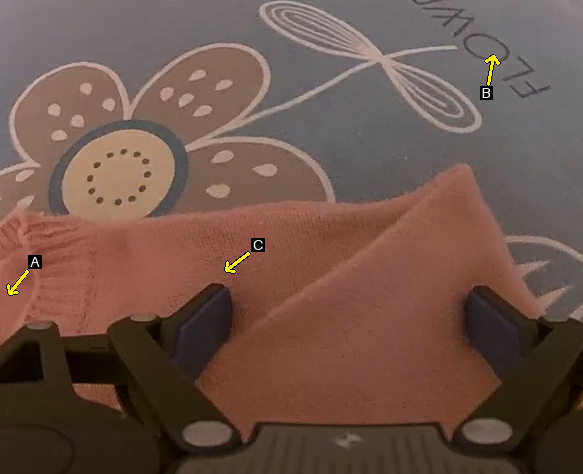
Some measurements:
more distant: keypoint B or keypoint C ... keypoint B
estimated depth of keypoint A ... 157 millimetres
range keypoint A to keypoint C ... 86 millimetres
